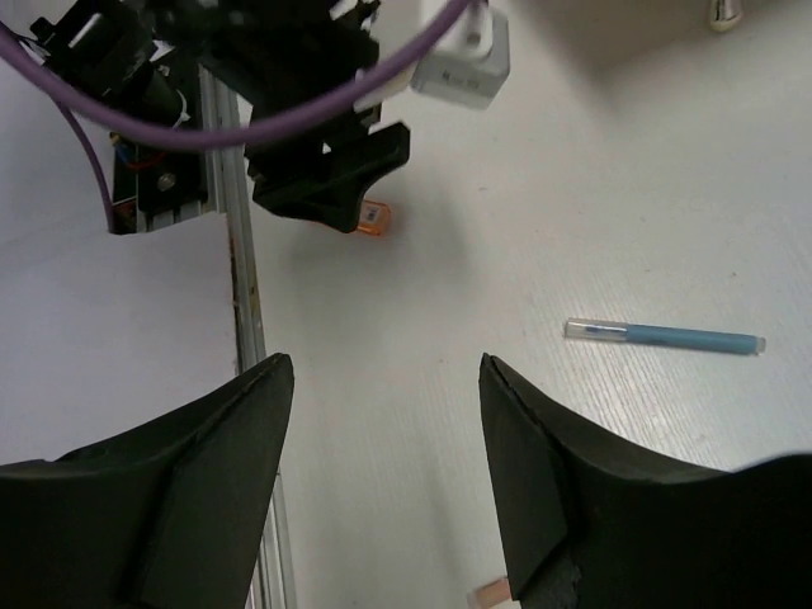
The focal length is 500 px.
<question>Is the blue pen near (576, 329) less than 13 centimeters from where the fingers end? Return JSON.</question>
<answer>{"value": false}</answer>
